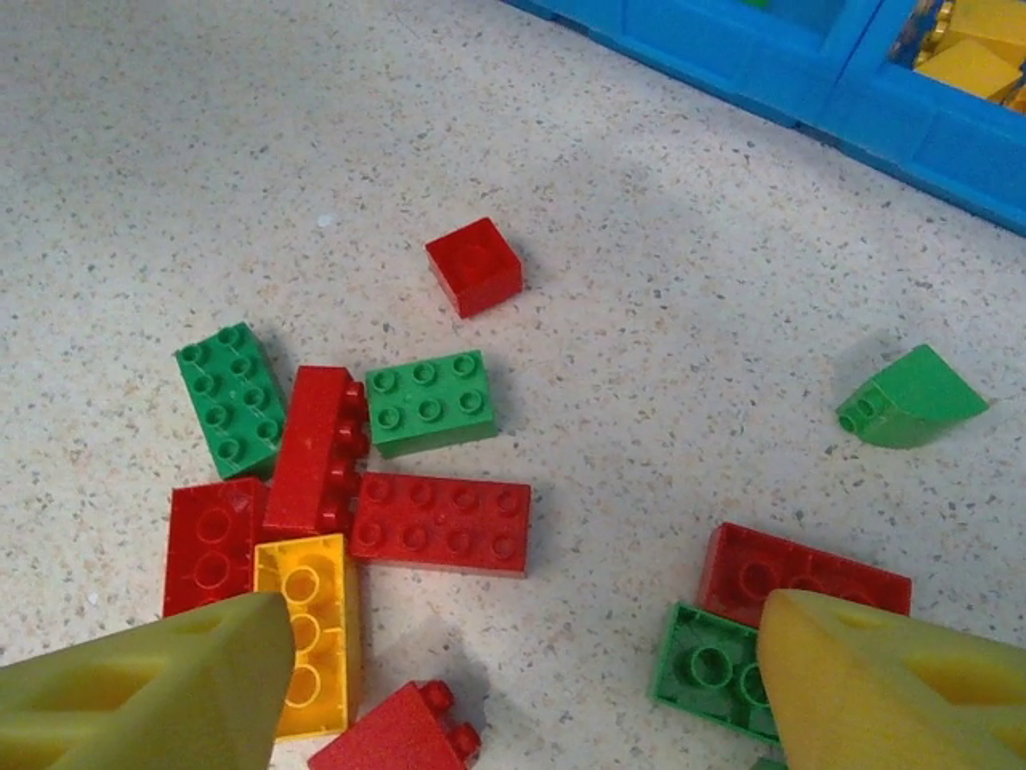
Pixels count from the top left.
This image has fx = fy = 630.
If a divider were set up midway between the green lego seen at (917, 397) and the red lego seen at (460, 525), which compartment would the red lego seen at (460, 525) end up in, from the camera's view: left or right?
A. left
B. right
A. left
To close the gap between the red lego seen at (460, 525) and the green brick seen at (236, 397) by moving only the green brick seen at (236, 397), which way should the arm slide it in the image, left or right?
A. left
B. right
B. right
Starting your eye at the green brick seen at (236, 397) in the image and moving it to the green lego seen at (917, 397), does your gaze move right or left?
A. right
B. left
A. right
